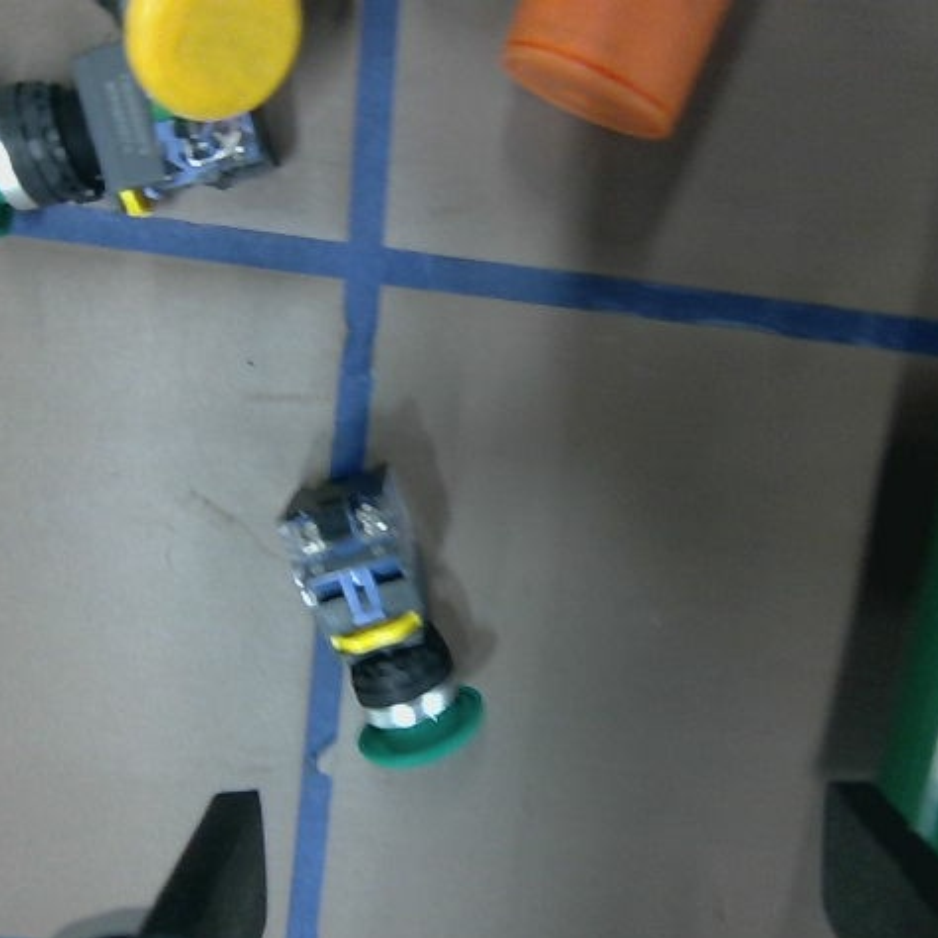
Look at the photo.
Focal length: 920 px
| the orange cylinder lateral side vs the fingertips | right |
| tool tip to the orange cylinder along axis (inches) | 2.6 |
| Camera frame vertical offset sign from the gripper's centerline for the orange cylinder | up |
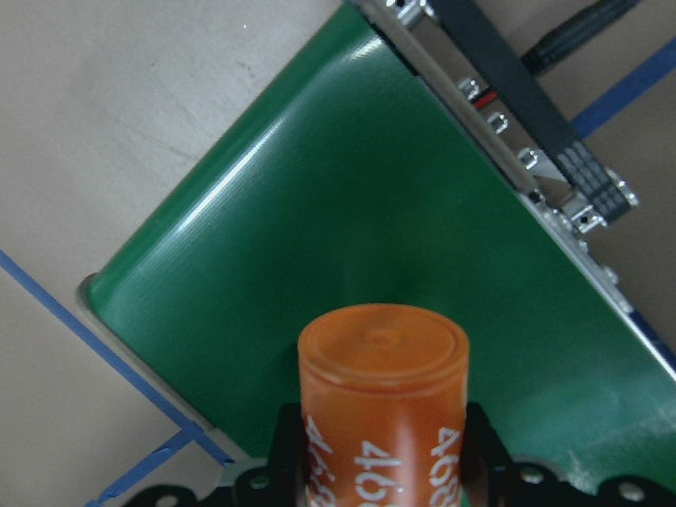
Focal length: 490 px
| Camera frame vertical offset sign from the gripper's centerline for the orange cylinder | up |
